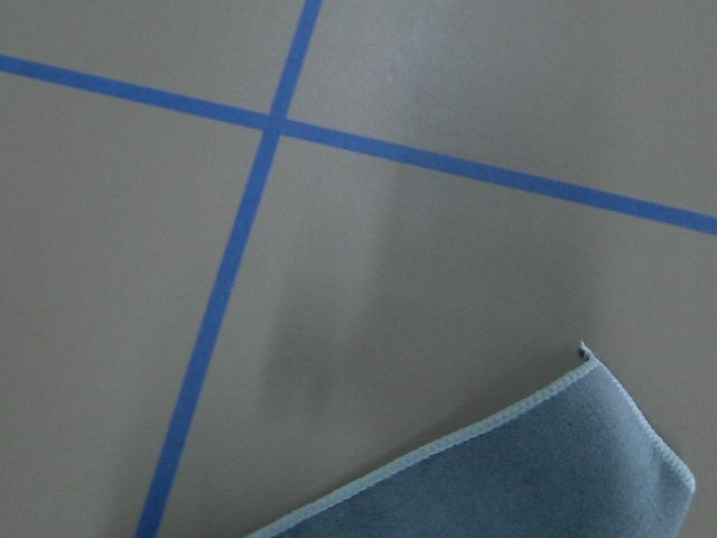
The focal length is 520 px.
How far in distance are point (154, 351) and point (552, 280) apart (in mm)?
210

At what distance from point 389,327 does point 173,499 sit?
13.3cm

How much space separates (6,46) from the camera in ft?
0.970

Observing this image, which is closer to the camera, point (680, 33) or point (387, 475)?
point (387, 475)

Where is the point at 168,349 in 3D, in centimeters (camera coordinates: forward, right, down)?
(26.2, -9.7, 4.1)

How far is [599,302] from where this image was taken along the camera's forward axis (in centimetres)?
27.4

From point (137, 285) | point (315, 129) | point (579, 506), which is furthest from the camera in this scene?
point (315, 129)

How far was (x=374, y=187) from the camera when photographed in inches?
11.16

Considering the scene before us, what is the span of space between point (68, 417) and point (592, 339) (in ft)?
0.876

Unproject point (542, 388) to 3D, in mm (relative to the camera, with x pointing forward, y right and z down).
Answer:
(265, 93, 62)

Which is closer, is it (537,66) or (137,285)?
(137,285)

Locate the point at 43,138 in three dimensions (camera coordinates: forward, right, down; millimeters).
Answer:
(285, -174, -71)

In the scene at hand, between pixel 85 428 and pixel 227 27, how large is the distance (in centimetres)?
23.1

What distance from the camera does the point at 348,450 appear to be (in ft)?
0.835

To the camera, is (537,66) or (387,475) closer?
(387,475)

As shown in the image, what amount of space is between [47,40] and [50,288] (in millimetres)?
146

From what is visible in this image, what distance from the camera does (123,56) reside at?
0.971ft

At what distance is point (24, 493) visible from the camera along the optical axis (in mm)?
246

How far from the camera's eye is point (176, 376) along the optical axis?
260 mm

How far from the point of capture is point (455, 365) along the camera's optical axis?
0.869 ft

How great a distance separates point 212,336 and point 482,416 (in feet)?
0.467

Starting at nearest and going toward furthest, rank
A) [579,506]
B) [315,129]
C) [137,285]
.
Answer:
[579,506] → [137,285] → [315,129]

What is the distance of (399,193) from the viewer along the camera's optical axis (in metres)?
0.283
